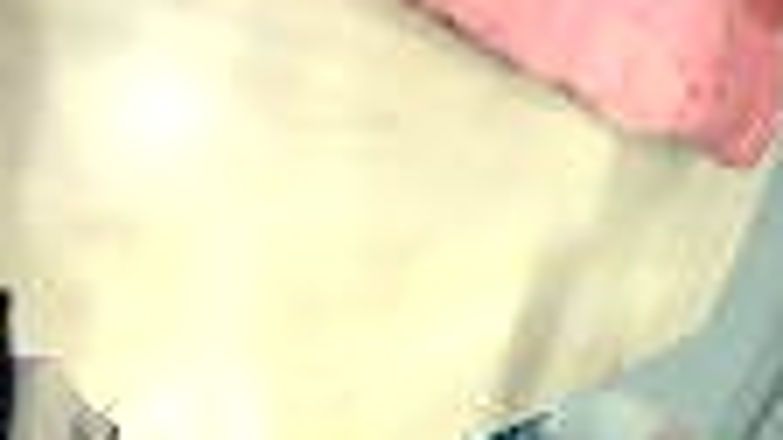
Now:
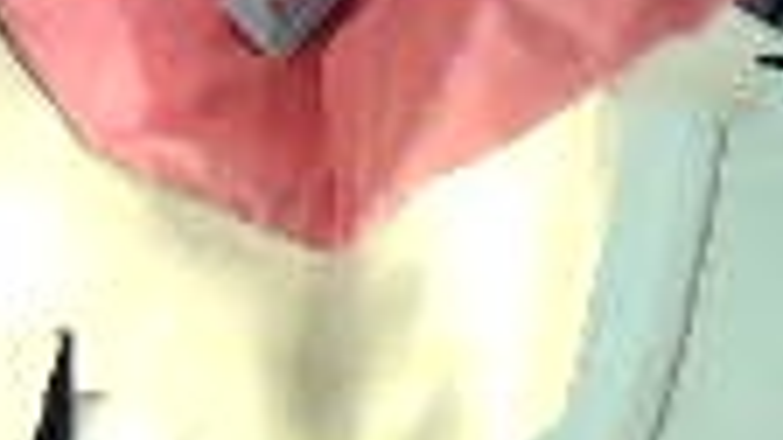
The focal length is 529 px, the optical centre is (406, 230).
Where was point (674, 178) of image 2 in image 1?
out of view
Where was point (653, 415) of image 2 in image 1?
out of view
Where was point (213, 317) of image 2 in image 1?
[345, 196]
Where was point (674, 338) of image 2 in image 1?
out of view
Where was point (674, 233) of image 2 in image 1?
out of view
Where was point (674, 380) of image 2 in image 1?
out of view
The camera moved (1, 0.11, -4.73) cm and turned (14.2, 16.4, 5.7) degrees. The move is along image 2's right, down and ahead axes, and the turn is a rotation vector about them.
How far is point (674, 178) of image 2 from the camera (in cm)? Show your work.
Same point in image 1: out of view, so can't triangulate
Depth by eye ≈ 120.7 cm
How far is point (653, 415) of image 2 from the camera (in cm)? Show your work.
Same point in image 1: out of view, so can't triangulate
Depth by eye ≈ 118.2 cm
